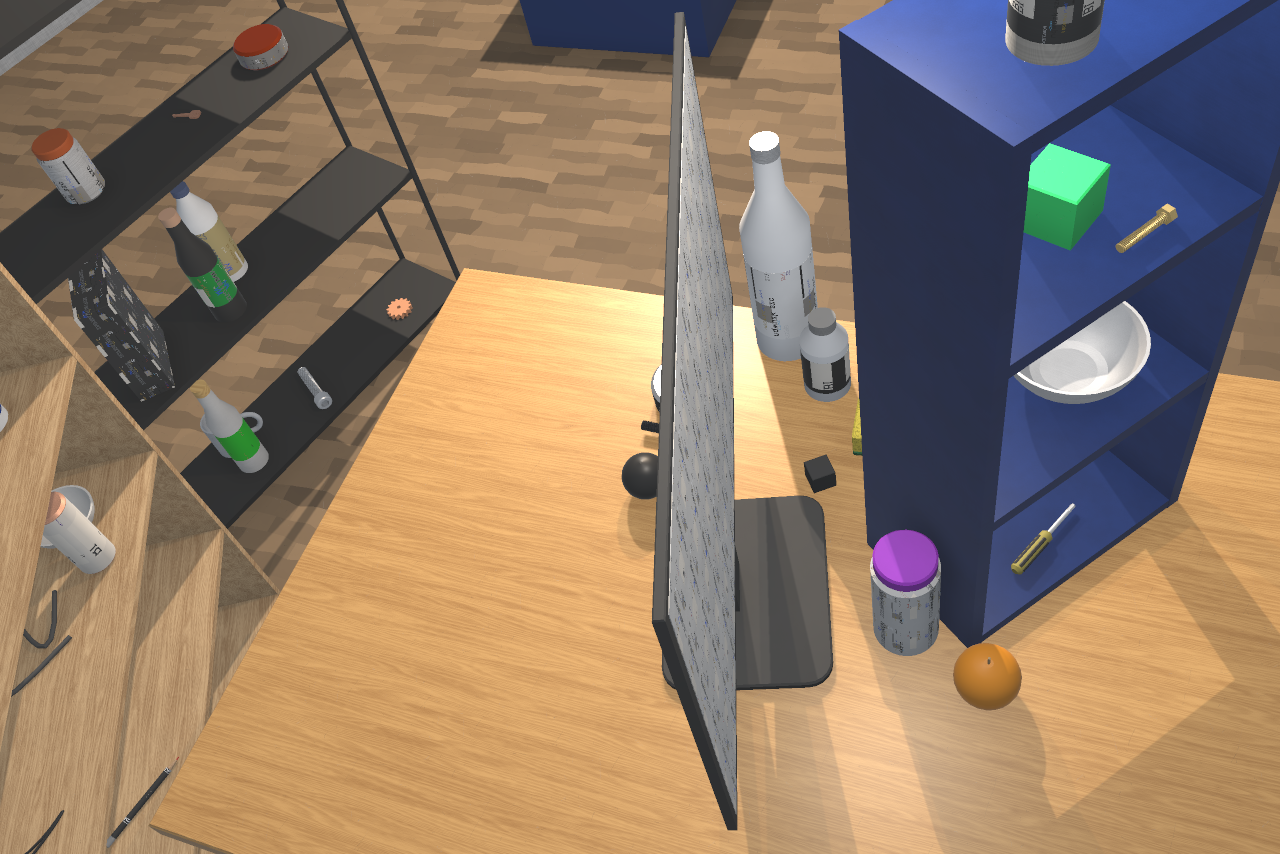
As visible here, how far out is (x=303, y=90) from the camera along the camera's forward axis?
3.06m

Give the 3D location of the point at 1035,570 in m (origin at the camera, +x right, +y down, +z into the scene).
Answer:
(0.391, 0.142, 1.183)

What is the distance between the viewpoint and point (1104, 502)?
121.4 centimetres

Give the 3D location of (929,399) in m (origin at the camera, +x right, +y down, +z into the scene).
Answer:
(0.226, -0.021, 0.935)

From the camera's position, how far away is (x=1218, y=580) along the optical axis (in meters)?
1.16

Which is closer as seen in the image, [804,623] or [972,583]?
[972,583]

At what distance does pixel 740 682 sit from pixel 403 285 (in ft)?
5.21

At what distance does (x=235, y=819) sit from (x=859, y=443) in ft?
2.46

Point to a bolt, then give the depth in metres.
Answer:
(1148, 227), 0.872 metres

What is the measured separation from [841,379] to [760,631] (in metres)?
0.31

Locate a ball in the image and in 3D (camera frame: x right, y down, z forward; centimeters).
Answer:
[641,475], at (0.2, 5.2, 129.6)

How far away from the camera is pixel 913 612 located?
109.2cm

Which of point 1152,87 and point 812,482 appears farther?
point 812,482

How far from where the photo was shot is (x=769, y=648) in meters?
1.19

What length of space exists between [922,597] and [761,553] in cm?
22.2

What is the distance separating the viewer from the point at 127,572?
1.65 metres

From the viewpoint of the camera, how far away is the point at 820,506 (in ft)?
4.19

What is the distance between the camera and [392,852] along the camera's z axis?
3.752 ft
